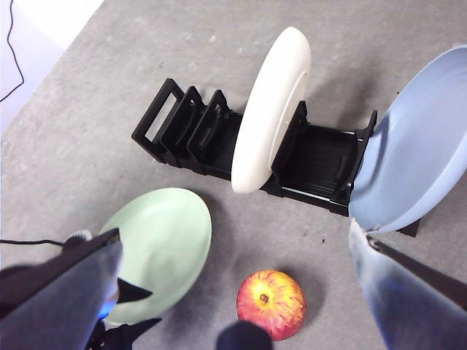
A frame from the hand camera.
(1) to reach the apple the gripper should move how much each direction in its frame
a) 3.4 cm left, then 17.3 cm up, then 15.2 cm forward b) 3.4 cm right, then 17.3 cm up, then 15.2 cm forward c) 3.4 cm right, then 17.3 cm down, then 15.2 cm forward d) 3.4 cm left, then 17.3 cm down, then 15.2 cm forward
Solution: c
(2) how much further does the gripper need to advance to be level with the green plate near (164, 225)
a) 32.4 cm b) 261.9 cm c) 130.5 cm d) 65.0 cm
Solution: a
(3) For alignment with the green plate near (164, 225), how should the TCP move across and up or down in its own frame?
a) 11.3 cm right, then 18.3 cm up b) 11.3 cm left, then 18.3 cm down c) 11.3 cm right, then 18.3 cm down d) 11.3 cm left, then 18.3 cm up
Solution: b
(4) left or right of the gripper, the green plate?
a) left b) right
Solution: a
